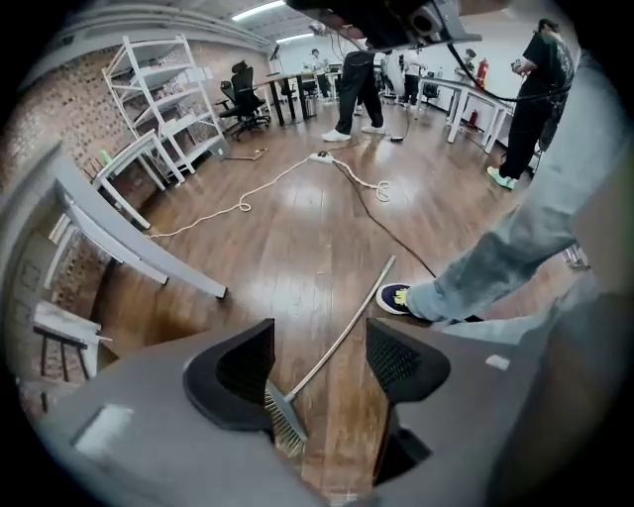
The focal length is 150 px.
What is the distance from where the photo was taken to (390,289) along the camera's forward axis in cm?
49.8

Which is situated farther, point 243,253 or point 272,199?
point 272,199

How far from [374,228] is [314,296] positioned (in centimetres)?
44.0

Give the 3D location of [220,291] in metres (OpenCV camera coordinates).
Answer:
(-0.415, 0.179, 0.562)

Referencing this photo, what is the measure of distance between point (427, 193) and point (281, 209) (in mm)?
946

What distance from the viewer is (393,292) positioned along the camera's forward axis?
48.4 centimetres

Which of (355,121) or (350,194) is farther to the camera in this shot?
(355,121)

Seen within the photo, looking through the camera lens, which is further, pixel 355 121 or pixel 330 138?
pixel 355 121

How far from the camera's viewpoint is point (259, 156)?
1332mm

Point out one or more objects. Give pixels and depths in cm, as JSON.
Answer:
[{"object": "shoe", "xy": [396, 296], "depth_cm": 47.1}, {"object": "broom", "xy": [341, 334], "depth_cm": 48.0}, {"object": "wood floor", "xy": [296, 223], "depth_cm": 77.3}]

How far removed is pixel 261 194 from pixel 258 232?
0.35 m

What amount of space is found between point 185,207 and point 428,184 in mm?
1959

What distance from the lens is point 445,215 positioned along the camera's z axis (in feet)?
2.35

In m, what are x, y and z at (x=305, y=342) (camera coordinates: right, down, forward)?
(-0.041, 0.326, 0.476)

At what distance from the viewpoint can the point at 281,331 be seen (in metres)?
0.50

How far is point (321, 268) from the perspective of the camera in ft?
2.04

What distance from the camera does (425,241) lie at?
0.64m

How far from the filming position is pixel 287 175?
1043mm
